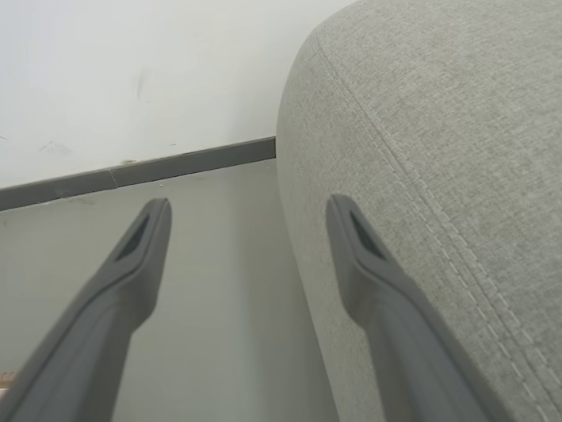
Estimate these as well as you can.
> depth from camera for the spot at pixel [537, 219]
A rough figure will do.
16 cm
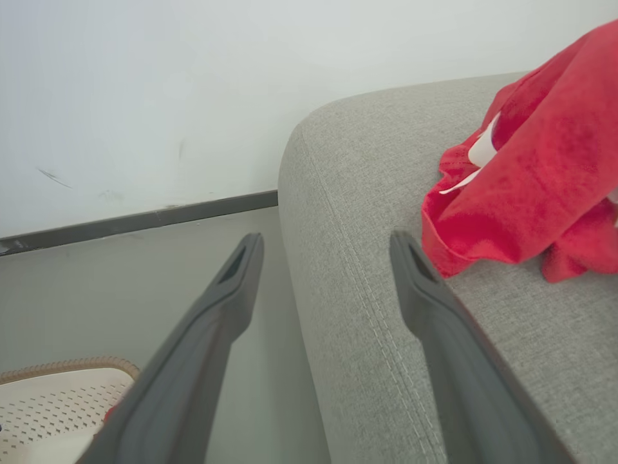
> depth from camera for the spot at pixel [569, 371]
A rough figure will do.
14 cm
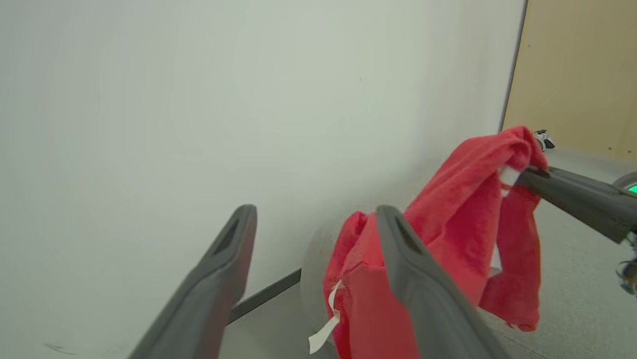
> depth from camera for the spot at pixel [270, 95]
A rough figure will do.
74 cm
